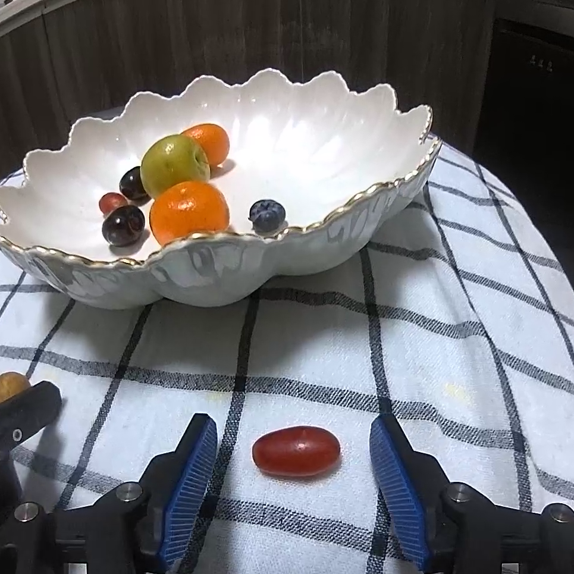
Length of the red oval cherry tomato located at column 295, row 451? Tell me briefly.
Answer:
Roughly 0.031 m at its longest.
Can you tell me whether the blue-and-white checked cloth located at column 437, row 365 or the red oval cherry tomato located at column 295, row 451 is closer to the camera? Tell me briefly.
Answer:
Pretty sure it's the red oval cherry tomato.
please estimate depth for the blueberry located at column 267, row 215
Tell me briefly.
Answer:
About 0.203 m.
